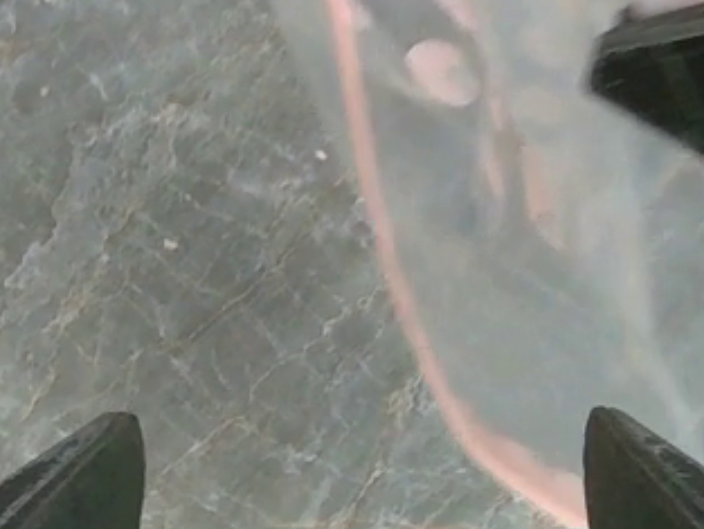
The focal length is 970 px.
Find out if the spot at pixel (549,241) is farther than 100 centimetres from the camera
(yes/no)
No

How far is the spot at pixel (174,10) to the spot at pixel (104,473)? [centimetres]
30.5

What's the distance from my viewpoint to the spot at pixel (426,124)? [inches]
16.4

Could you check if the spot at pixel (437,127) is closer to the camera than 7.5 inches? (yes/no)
No

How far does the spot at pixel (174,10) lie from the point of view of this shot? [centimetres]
39.8

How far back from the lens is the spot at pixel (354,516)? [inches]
14.4

